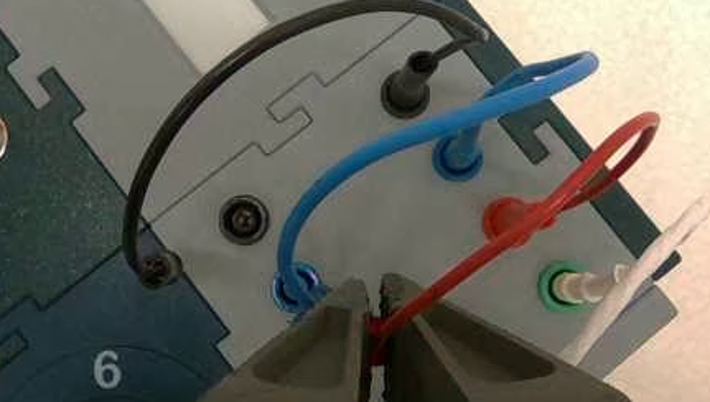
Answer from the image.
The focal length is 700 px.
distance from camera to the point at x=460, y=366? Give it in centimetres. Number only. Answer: 9.3
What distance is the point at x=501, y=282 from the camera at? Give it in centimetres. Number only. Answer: 19.2
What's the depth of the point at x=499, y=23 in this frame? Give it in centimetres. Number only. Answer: 28.7
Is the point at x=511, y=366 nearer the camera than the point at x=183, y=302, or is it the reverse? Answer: point at x=511, y=366
